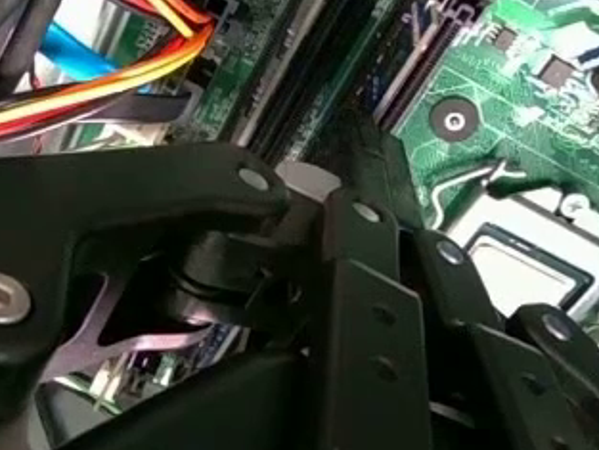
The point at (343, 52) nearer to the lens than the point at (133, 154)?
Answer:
No
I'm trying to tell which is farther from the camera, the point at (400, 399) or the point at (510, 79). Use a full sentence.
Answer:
Looking at the point at (400, 399) and the point at (510, 79), the one further back is the point at (510, 79).
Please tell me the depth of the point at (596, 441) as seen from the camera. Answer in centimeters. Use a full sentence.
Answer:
From where the picture was taken, the point at (596, 441) is about 10.9 centimetres away.
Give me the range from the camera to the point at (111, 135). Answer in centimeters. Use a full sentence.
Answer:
Measured from the camera, the point at (111, 135) is 17.0 centimetres away.
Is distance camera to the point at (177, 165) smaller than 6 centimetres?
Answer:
No
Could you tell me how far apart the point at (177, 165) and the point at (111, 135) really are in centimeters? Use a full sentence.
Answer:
The 3D distance between the point at (177, 165) and the point at (111, 135) comes to 6.4 centimetres.
